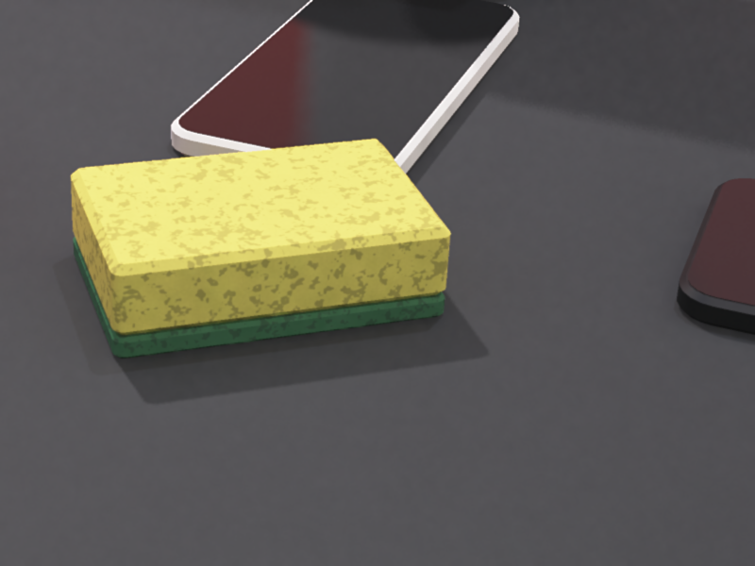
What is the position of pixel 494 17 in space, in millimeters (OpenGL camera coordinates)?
(40, 92, -607)

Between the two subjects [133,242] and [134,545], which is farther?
[133,242]

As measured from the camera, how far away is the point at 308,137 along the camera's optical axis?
51.6 cm

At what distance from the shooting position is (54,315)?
43.8cm

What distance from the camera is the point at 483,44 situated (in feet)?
1.920

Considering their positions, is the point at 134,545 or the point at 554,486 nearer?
the point at 134,545

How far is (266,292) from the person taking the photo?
0.425 metres

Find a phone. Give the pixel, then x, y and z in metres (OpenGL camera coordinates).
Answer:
(351, 77), at (-0.008, 0.065, -0.555)

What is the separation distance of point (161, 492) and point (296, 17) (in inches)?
10.19

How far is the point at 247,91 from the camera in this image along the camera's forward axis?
542 millimetres

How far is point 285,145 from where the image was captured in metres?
0.510

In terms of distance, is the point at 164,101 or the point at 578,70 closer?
the point at 164,101

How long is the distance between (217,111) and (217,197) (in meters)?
0.091

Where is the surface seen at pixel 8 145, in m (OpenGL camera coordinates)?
(-0.109, 0.041, -0.519)

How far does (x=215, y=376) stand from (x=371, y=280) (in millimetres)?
46

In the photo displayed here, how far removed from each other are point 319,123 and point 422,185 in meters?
0.039

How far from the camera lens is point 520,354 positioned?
43.4cm

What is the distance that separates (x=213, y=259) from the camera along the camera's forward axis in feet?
1.368
